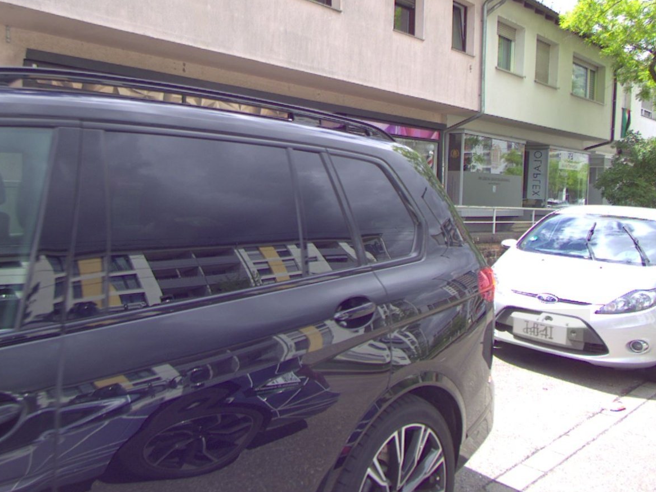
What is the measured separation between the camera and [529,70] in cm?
1647

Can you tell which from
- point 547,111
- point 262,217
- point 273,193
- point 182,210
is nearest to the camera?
point 182,210

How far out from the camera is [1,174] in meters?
1.99

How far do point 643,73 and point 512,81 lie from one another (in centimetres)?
806

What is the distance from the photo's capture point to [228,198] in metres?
1.73

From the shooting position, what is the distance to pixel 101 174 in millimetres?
1631

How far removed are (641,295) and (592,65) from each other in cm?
1797

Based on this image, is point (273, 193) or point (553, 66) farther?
point (553, 66)

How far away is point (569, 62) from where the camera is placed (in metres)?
18.6

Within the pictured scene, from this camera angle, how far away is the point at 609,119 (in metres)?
21.6

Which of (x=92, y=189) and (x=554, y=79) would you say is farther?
(x=554, y=79)

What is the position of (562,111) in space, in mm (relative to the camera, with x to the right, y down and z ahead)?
(7198, -4105, 18462)

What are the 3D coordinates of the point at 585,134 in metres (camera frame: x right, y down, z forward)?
(9.35, -4.02, 21.99)

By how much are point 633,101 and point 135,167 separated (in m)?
26.1

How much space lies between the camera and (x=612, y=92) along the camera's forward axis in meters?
21.7

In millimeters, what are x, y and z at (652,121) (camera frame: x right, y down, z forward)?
(13453, -5147, 25513)

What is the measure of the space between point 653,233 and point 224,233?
241 inches

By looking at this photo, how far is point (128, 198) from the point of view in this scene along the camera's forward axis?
4.62 ft

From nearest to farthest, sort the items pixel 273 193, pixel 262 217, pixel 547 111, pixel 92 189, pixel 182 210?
pixel 92 189, pixel 182 210, pixel 273 193, pixel 262 217, pixel 547 111

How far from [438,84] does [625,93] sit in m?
13.3

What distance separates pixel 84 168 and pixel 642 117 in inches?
1069

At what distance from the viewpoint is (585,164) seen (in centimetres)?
2207

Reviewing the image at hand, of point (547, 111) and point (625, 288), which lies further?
point (547, 111)
